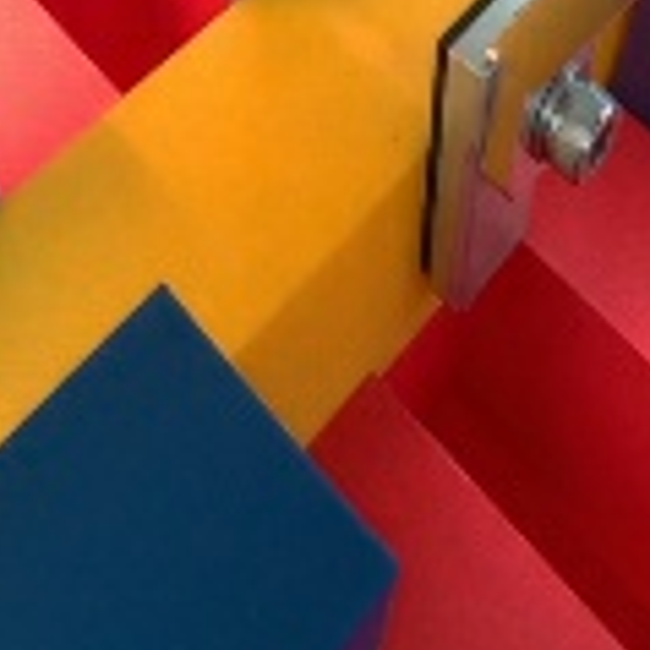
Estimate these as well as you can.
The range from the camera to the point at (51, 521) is 7 cm.
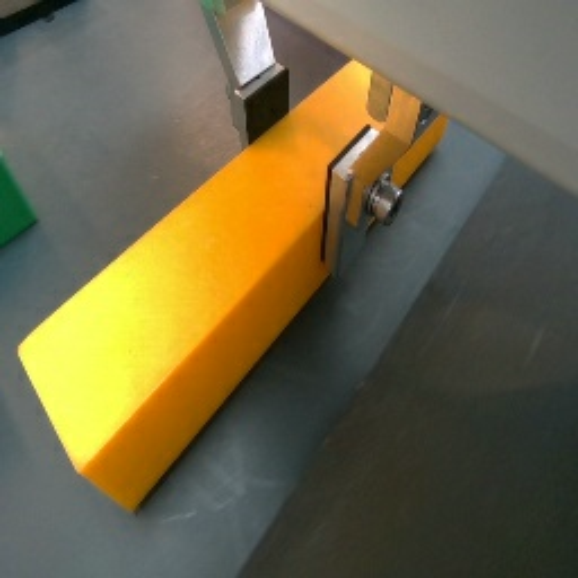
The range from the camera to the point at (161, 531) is 11 cm.
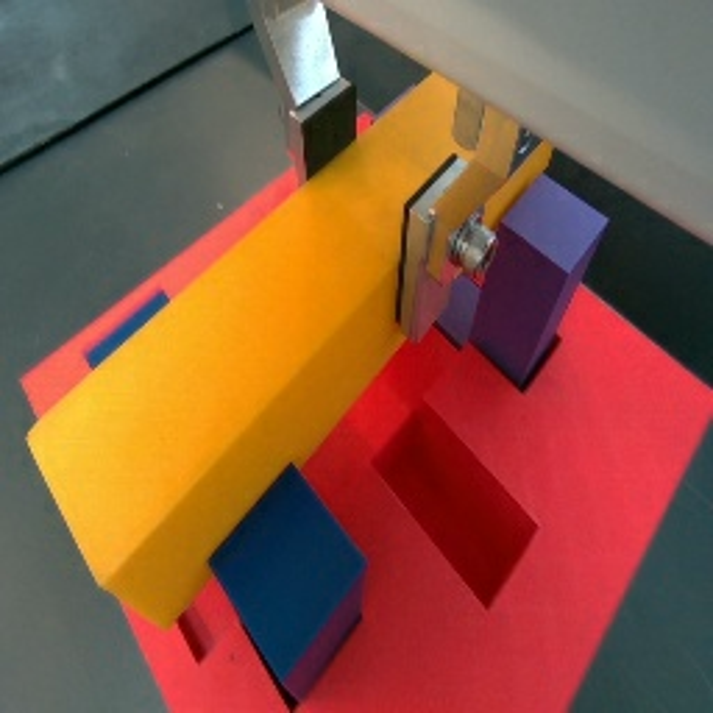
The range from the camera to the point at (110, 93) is 38 cm.
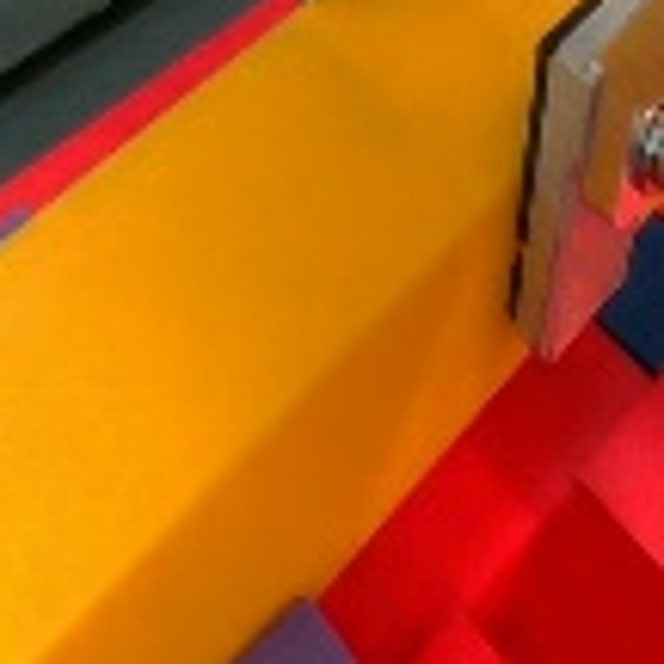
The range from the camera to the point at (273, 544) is 11 cm.
